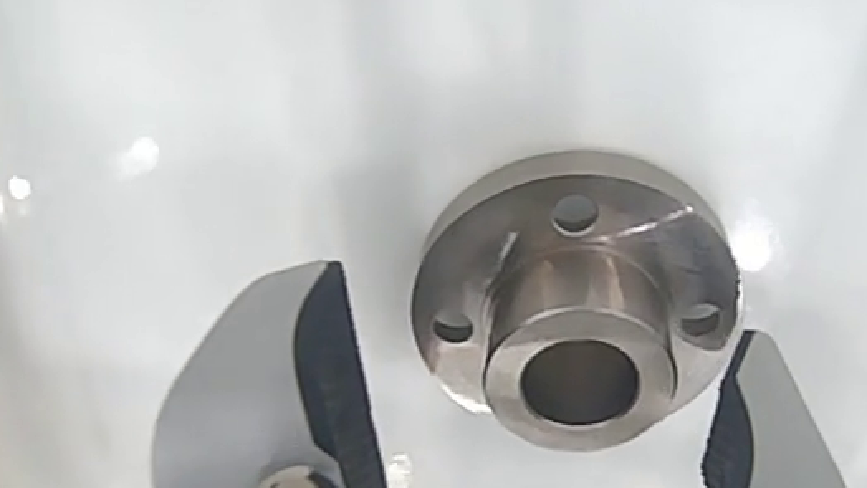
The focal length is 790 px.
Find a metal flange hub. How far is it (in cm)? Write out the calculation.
Pixel: (573, 318)
Endpoints: (511, 432), (646, 162)
Size in pixels = √((646 − 511)² + (432 − 162)²) = 302 px
Real size ≈ 4.9 cm
Depth = focal length × real size / size in pixels = 790 × 4.9 / 302 = 12.8 cm
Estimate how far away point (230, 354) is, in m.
0.106
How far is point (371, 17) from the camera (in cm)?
11.2
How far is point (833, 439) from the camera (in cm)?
16.6
